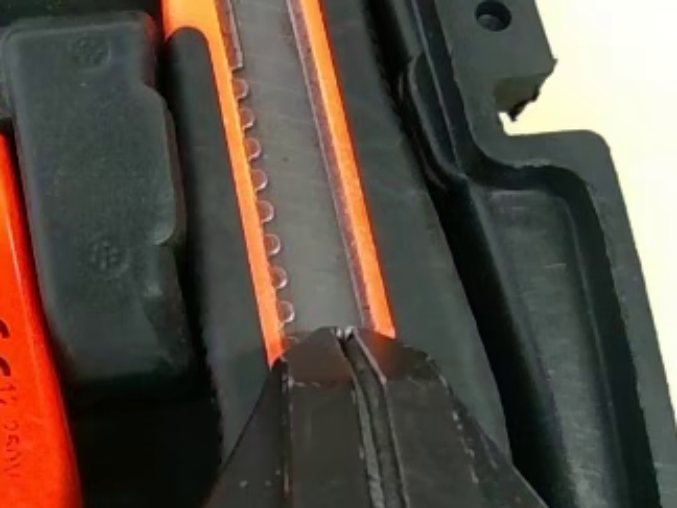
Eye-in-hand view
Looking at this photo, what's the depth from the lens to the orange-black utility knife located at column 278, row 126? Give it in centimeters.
11.2 cm
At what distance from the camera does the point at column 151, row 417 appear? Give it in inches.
4.2 in
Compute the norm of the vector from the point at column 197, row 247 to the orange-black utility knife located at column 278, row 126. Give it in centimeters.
2.0 cm
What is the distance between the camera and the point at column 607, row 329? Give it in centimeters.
10.2 cm
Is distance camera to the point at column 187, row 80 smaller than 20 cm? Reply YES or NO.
YES
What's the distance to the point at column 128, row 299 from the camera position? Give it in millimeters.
99 mm
